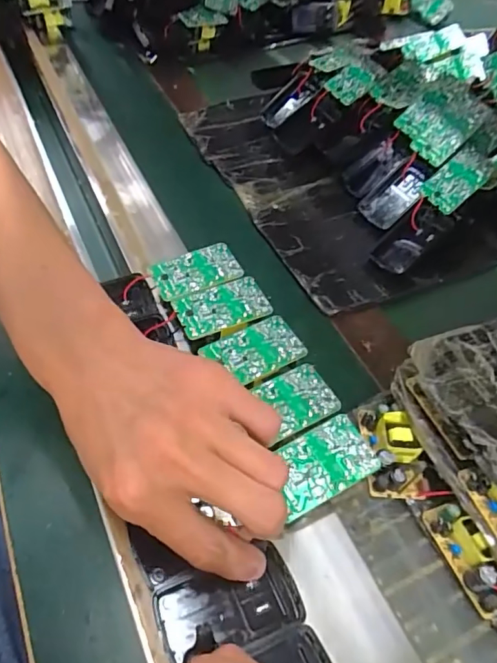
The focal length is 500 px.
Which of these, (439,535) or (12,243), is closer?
(12,243)

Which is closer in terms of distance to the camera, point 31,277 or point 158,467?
point 158,467

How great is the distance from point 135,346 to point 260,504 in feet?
0.318

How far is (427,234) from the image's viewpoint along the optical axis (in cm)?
47.1

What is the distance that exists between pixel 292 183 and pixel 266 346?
278mm

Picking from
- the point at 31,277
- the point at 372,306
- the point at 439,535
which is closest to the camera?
the point at 31,277

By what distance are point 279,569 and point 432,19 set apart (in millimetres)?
809

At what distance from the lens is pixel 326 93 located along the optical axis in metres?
0.546

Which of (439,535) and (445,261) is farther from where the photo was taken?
(445,261)

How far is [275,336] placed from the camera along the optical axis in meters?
0.332

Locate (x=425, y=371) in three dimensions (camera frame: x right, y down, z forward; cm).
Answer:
(10.9, 2.6, 32.3)

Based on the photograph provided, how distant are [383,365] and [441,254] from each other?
5.02 inches

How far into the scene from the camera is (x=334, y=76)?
1.781ft

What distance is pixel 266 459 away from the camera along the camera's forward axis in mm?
224

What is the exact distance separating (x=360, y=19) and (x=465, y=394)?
2.213ft

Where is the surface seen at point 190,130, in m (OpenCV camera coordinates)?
(-0.071, -0.235, 0.589)

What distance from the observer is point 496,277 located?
491 millimetres

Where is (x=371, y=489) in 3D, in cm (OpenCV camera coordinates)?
(7.9, 10.5, 33.3)

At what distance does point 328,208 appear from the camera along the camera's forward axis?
522 millimetres

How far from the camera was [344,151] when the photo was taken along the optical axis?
1.764 feet

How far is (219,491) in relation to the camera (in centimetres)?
21.0

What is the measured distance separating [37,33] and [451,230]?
541 millimetres

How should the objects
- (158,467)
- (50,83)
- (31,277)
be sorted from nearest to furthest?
(158,467) → (31,277) → (50,83)
